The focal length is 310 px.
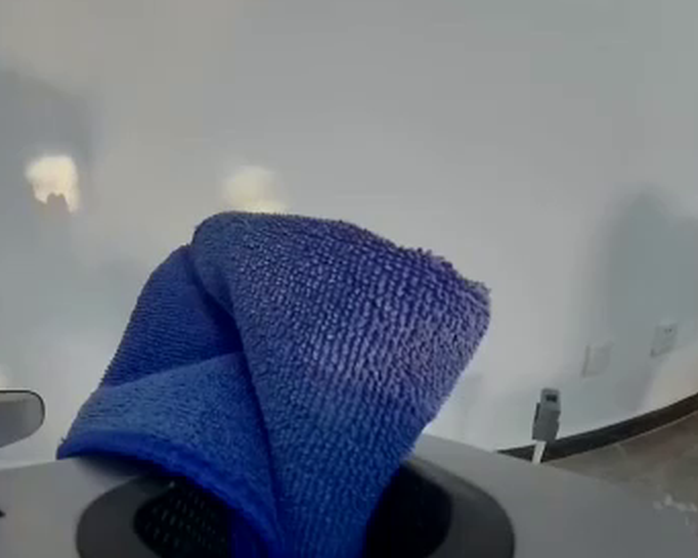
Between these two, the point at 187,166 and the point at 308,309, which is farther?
the point at 187,166

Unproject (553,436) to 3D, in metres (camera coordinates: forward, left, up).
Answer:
(0.583, -0.452, -0.338)

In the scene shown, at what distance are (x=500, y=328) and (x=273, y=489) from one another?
0.77 metres

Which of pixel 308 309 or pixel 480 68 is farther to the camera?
pixel 480 68

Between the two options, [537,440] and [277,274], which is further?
[537,440]

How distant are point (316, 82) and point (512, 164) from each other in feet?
1.49

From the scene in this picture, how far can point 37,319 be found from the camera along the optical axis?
478mm

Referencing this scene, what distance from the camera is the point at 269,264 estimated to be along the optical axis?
0.284 feet

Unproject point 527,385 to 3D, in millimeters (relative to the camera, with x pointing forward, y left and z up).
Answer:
(770, -483, -283)

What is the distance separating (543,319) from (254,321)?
81.7 centimetres

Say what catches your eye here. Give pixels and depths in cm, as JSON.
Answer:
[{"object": "blue cloth", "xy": [306, 368], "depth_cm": 7.4}]

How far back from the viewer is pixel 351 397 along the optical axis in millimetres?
71

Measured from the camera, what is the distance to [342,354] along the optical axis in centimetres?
7.4

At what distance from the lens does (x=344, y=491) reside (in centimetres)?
7.1

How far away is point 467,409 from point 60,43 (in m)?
1.49

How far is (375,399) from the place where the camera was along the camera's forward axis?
70 millimetres

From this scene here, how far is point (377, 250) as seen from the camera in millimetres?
81

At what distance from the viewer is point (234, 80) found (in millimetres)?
584
